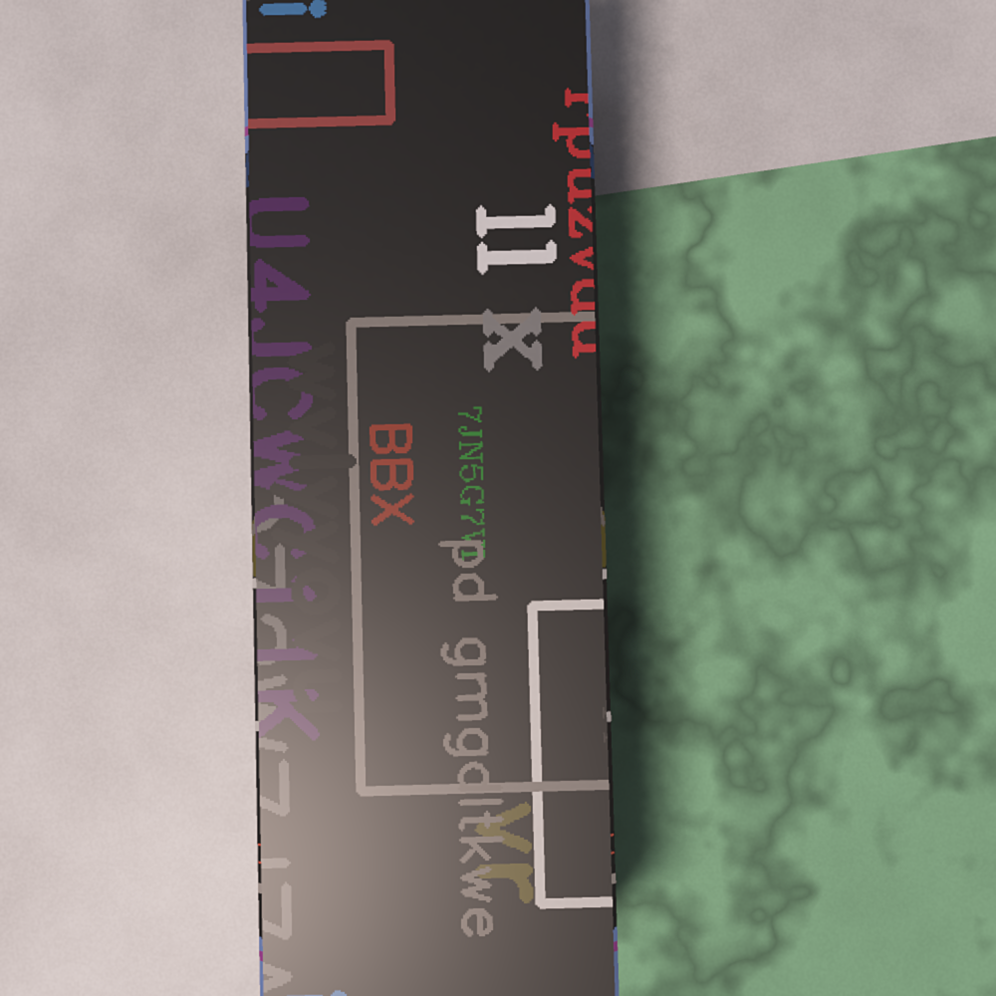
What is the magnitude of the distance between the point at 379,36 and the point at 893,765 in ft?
0.650

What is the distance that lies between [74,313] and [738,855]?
0.200m

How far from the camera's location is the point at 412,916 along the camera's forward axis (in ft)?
0.849

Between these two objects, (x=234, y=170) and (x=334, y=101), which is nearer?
(x=334, y=101)

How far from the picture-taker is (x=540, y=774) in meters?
0.260

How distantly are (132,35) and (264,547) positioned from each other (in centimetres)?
14.9

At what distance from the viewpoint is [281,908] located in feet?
0.849

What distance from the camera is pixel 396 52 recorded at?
267 mm

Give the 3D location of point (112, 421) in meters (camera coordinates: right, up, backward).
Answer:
(-0.091, 0.018, -0.336)

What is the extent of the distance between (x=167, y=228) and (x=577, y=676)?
15.4 cm

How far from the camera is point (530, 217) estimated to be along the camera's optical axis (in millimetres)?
265

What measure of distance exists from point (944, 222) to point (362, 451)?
161 millimetres

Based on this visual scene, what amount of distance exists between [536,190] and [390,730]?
0.103 meters

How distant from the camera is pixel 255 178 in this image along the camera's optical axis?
26.6 cm

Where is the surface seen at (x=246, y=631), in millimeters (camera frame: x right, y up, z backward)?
(-59, -31, -333)

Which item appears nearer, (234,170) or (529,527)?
(529,527)

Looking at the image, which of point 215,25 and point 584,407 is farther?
point 215,25

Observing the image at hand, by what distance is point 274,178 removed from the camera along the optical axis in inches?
10.46

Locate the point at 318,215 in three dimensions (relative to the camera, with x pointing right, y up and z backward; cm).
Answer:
(-3.3, 5.2, -26.5)

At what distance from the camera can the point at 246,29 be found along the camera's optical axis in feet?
0.876

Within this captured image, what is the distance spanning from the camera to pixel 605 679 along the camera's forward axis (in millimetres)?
261
